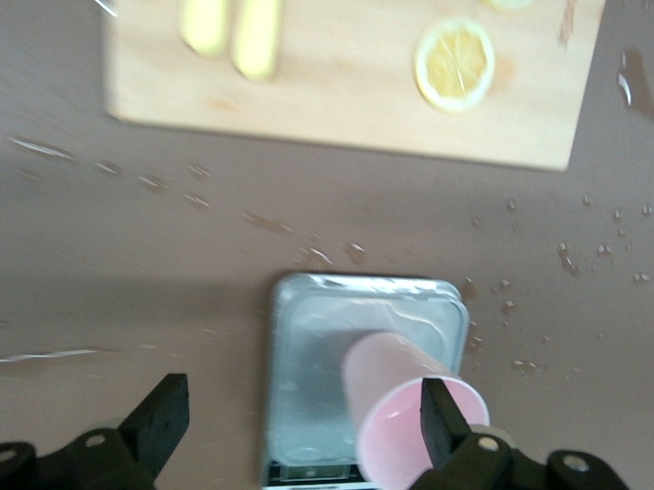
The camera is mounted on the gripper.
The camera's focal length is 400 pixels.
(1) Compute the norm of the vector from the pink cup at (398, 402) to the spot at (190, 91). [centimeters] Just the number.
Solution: 22.8
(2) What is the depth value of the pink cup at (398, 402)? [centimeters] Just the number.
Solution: 22.1
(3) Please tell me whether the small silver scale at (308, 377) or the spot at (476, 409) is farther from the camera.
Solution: small silver scale at (308, 377)
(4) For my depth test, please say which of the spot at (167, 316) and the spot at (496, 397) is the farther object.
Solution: spot at (496, 397)
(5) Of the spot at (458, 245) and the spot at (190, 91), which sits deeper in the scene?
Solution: spot at (458, 245)
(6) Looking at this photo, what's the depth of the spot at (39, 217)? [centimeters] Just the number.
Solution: 26.9
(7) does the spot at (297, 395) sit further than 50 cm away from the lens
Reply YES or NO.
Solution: NO
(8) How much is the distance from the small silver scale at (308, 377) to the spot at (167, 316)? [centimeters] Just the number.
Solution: 11.6
